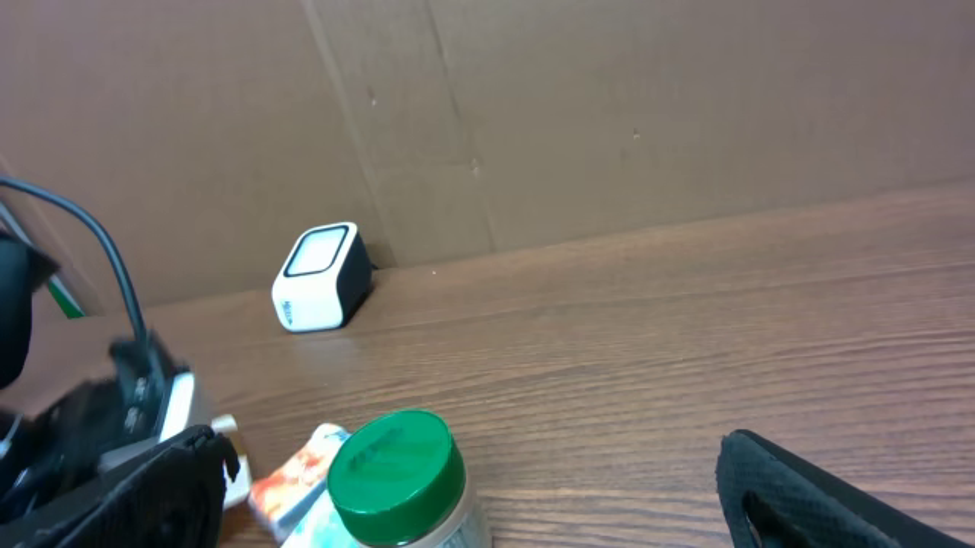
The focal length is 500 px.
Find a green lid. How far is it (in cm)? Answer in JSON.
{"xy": [398, 477], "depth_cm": 23.4}
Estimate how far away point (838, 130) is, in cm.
50.8
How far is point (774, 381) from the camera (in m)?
0.333
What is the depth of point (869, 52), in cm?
47.1
